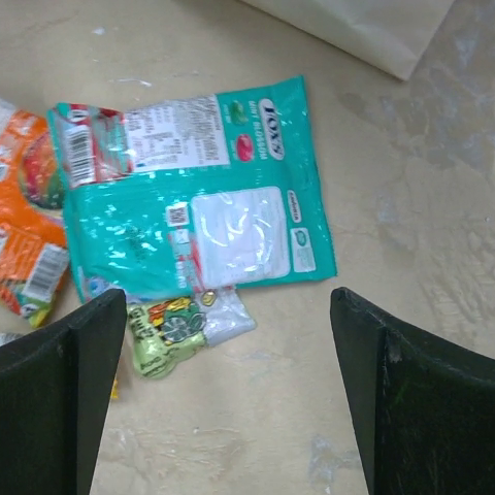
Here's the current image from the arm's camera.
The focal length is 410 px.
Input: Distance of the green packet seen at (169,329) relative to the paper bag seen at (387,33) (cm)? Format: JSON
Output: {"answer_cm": 23.1}
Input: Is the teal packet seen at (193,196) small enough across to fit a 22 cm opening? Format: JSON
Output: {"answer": true}
